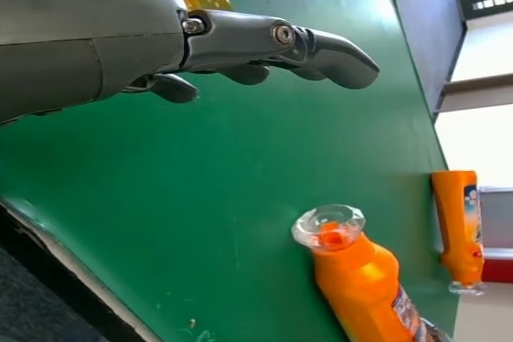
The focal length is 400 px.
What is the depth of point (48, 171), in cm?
18.1
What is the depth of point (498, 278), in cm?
103.5
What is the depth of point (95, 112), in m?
0.20
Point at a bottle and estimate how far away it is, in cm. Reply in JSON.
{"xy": [456, 194], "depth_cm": 54.7}
